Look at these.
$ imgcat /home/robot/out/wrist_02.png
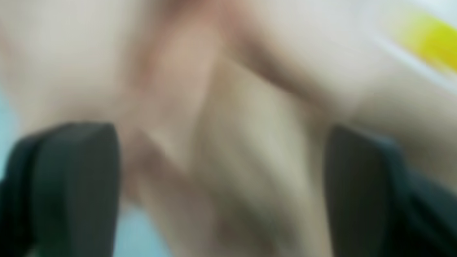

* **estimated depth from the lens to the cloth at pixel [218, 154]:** 21.0 cm.
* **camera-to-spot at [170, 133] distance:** 22.4 cm.
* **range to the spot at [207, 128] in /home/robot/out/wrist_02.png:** 21.5 cm.
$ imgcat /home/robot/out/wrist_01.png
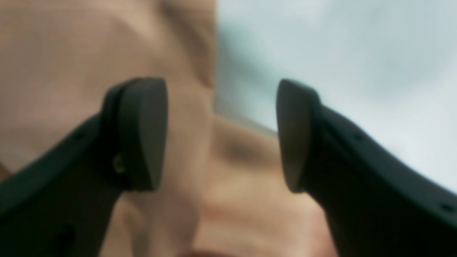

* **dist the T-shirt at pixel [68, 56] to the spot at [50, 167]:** 11.8 cm.
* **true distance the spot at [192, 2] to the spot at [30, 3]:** 10.9 cm.
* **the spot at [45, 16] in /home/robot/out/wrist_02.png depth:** 27.6 cm.
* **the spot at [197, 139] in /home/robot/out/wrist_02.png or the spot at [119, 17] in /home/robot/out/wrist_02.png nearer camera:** The spot at [197, 139] in /home/robot/out/wrist_02.png.
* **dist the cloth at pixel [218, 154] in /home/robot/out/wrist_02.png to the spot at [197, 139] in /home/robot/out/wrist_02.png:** 1.4 cm.
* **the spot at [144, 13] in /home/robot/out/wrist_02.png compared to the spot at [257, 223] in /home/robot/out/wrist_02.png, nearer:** The spot at [257, 223] in /home/robot/out/wrist_02.png.
